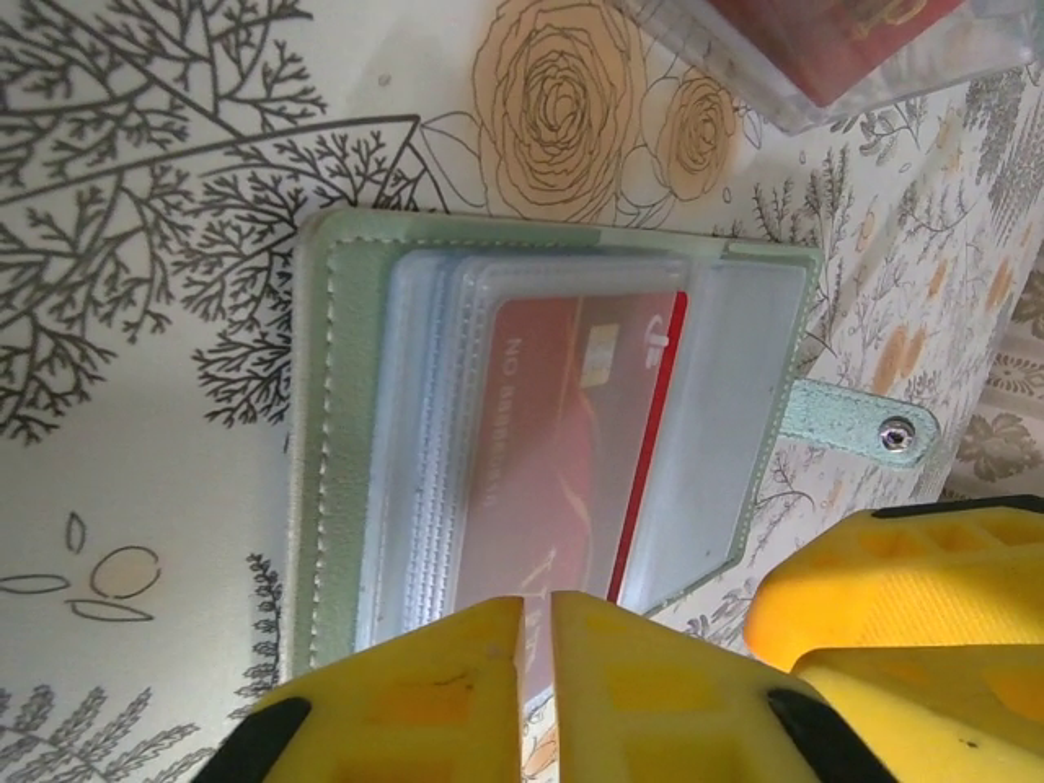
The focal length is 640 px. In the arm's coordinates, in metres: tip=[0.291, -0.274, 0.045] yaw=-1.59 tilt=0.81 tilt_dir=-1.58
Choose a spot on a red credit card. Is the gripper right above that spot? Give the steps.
Red credit card: at (571, 433)
Spot straight below the gripper: (474, 579)
Offset right in the picture ≈ 0.024 m
Offset up in the picture ≈ 0.017 m
Picture right, in the arm's axes = (cos(yaw), sin(yaw)) = (cos(-1.59), sin(-1.59)) = (-0.019, -1.000)
Picture up, in the arm's axes = (-sin(yaw), cos(yaw)) = (1.000, -0.019)
Move = offset right · picture right + offset up · picture up = 0.024 · (-0.019, -1.000) + 0.017 · (1.000, -0.019) = (0.017, -0.024) m
Target = tip + move = (0.291, -0.274) + (0.017, -0.024) = (0.308, -0.298) m
Length of the move = √(0.017² + (-0.024)²) = 0.029 m
Lined up (within 0.02 m)? 0.029 ≥ 0.02, so no
